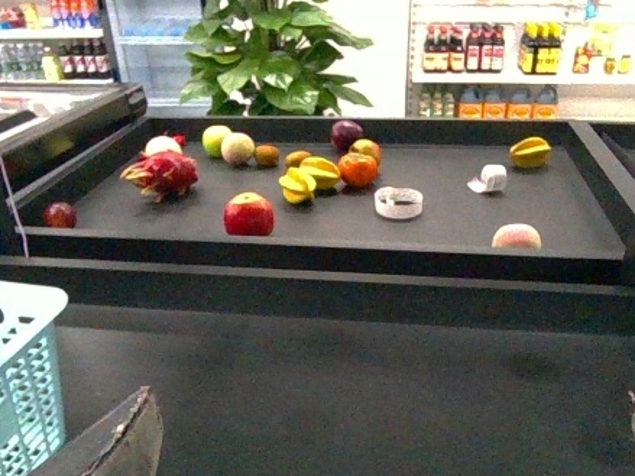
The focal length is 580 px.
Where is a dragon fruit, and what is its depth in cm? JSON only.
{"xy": [165, 177], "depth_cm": 119.7}
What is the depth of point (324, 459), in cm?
62.8
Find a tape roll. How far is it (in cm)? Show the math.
Position in the image: (398, 201)
Opposite edges: (373, 204), (423, 204)
Apparent size = 423 - 373 = 50 px
Physical size ~ 9.8 cm
Depth = focal length * physical size / apparent size = 580 * 9.8 / 50 = 113.7 cm
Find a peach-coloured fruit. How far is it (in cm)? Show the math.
Position in the image: (518, 238)
Opposite edges: (493, 236), (540, 236)
Apparent size = 540 - 493 = 47 px
Physical size ~ 7.5 cm
Depth = focal length * physical size / apparent size = 580 * 7.5 / 47 = 92.6 cm
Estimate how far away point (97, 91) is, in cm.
148.9
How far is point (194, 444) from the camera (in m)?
0.65
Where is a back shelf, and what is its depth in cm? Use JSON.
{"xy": [569, 214], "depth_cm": 113.1}
